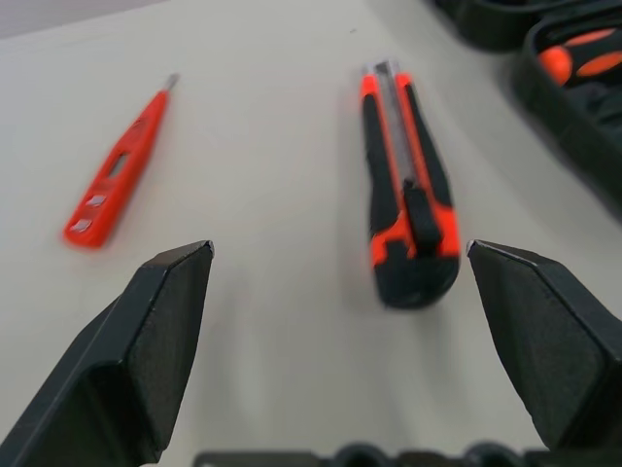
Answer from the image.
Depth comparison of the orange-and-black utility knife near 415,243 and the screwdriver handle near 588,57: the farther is the screwdriver handle.
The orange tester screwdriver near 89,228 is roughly 1.8 cm across.
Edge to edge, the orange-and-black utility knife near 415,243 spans 3.4 cm.
